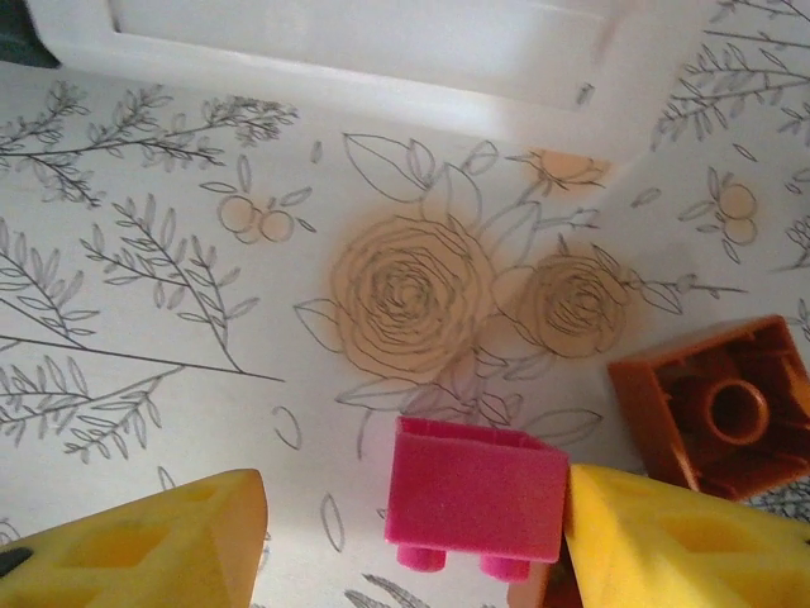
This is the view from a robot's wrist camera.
Suppose the picture is shown in a mirror. Does the reddish-brown lego @ column 715, row 402 then appear on the right?
A: yes B: no
B: no
To approach the reddish-brown lego @ column 715, row 402, should a gripper at the image's centre head left or right in the picture?
A: right B: left
A: right
